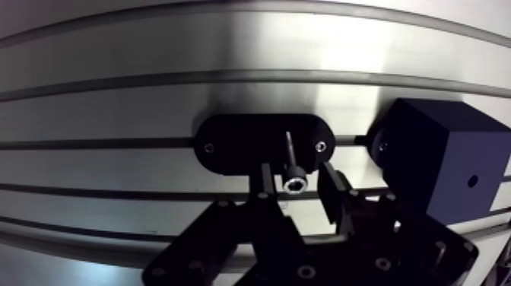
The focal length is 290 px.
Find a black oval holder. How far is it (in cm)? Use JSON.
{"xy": [236, 144], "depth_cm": 20.8}
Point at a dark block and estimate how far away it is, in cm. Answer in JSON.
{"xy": [449, 152], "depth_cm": 14.6}
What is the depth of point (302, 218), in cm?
25.1
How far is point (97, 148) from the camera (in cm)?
22.4
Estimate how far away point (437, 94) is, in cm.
20.2
